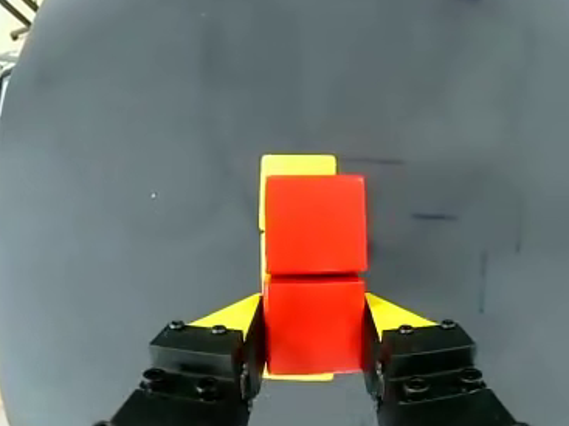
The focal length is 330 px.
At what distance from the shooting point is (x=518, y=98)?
20.8cm

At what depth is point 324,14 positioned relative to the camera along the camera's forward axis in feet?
0.728

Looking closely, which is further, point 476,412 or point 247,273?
point 247,273

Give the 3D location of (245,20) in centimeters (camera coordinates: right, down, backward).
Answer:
(-3.4, -15.0, -22.6)

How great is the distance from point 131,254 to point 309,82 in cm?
18.0

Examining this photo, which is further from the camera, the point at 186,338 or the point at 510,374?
the point at 510,374

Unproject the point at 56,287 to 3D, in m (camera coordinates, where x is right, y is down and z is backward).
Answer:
(-0.195, 0.068, -0.225)

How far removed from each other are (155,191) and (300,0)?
186 mm

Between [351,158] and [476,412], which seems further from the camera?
[351,158]

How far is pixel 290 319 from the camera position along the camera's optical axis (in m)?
0.095

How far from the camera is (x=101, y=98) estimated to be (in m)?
0.230

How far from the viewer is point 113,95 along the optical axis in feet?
0.753

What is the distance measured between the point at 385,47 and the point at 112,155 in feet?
0.741

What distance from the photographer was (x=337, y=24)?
0.724 feet

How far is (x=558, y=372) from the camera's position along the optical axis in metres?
0.193

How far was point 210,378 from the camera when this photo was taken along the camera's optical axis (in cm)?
7.2

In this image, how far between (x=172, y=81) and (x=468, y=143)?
0.750 feet

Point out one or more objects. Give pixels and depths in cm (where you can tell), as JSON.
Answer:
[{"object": "yellow cubes", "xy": [296, 168]}, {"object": "red cube", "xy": [312, 335], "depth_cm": 9.4}]
